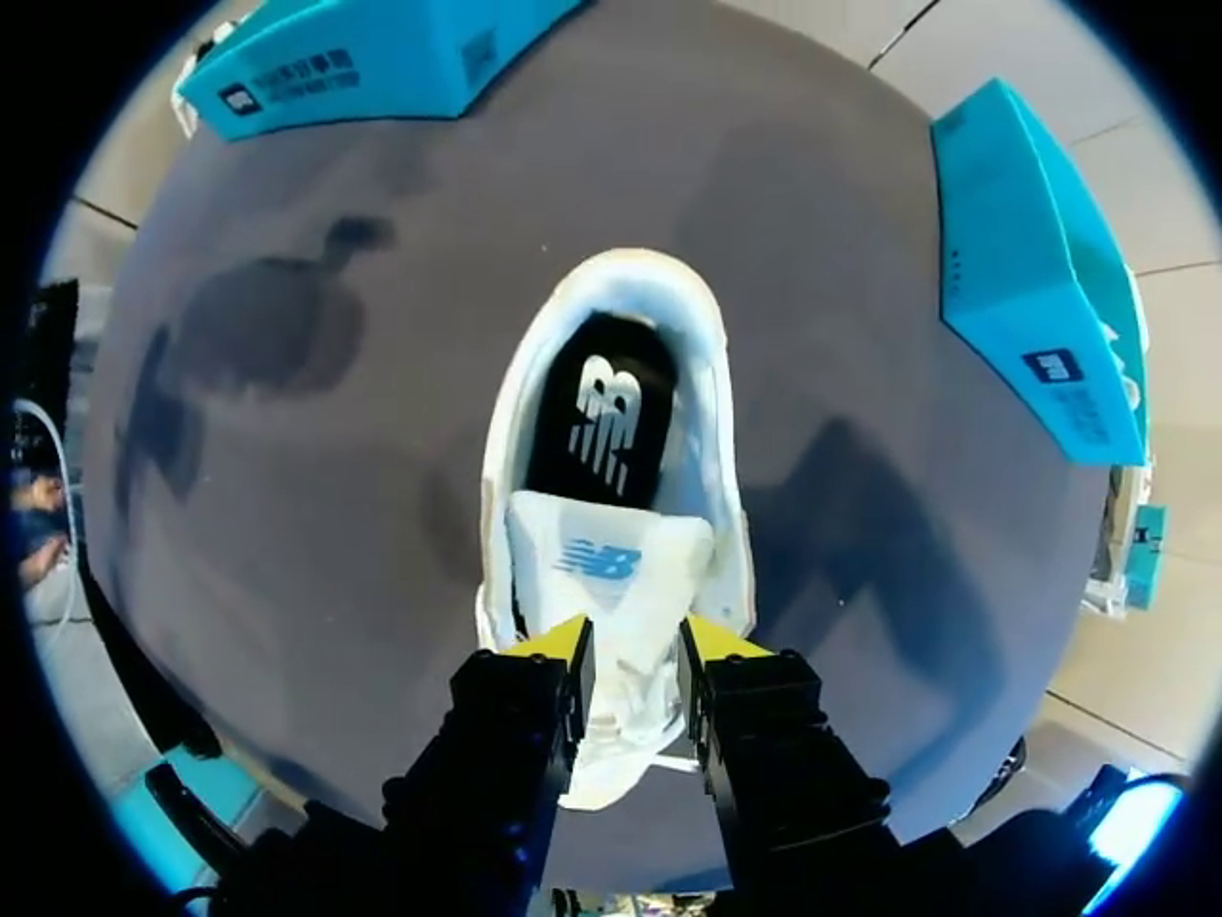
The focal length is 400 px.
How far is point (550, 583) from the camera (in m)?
0.120
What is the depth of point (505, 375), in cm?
20.8
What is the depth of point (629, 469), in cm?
17.8
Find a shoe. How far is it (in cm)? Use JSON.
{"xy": [613, 520], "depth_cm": 12.0}
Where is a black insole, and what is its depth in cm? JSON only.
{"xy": [608, 390], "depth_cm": 17.4}
